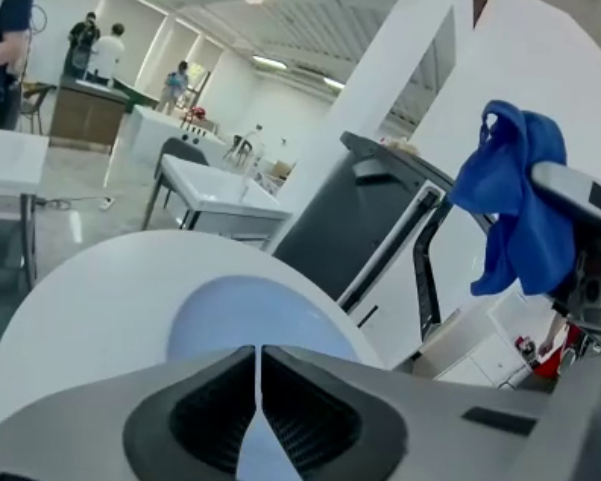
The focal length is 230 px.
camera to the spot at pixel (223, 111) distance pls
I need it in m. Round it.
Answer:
4.8
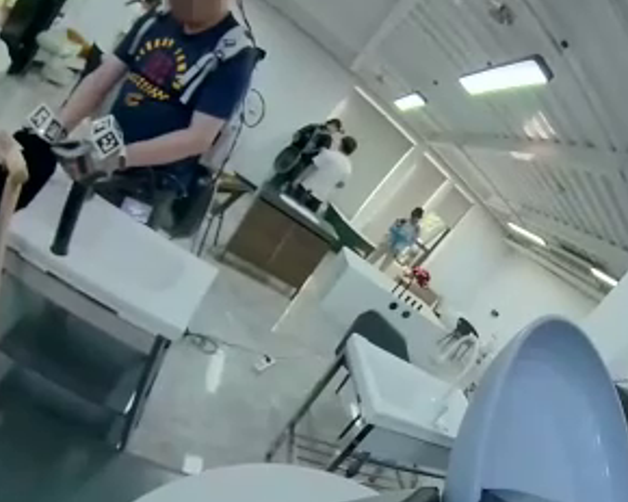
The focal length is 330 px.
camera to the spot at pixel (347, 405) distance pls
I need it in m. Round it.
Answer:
2.1
